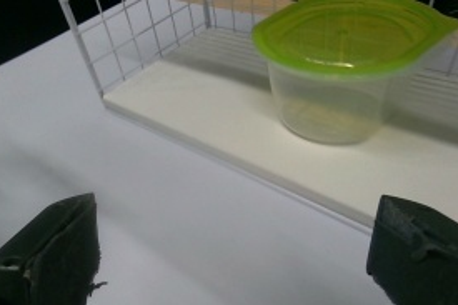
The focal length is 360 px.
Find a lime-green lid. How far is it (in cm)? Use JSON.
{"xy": [347, 37], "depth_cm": 22.2}
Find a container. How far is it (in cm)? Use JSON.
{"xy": [333, 57], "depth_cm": 20.1}
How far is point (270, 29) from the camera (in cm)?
22.7
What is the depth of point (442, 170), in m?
0.21
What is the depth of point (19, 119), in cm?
35.4
